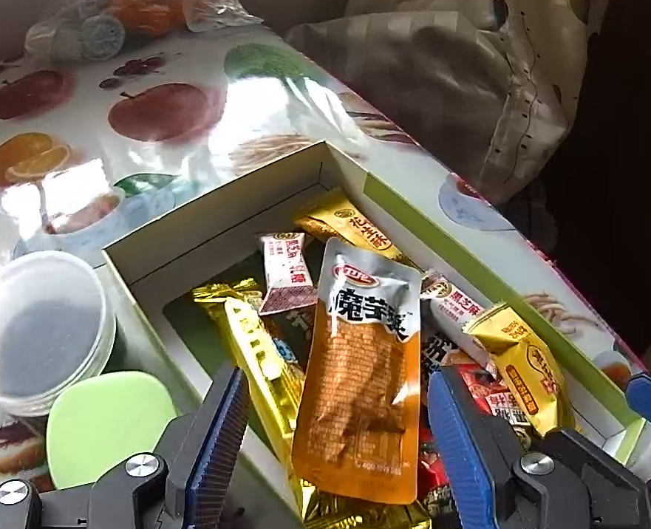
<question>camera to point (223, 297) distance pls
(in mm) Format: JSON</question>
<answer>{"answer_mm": 214}</answer>
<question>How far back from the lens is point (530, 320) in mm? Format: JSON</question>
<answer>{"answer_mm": 211}</answer>
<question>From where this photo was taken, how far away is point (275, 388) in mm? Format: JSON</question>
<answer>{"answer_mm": 176}</answer>
